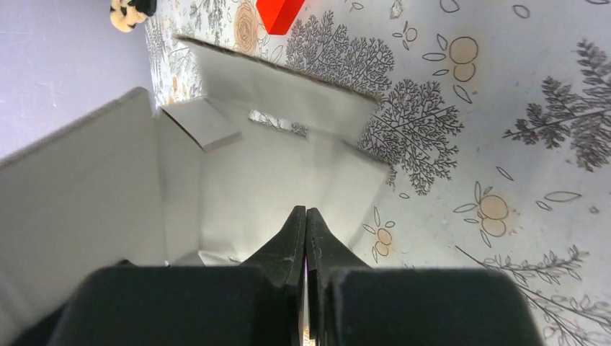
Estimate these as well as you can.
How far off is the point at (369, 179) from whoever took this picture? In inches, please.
6.5 inches.
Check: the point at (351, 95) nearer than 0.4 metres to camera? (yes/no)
Yes.
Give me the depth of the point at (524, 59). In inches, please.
3.9 inches.
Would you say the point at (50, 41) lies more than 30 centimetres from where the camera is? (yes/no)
Yes.
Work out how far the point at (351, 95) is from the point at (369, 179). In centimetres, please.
4.5 centimetres.
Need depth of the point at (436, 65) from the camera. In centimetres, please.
12.4 centimetres.
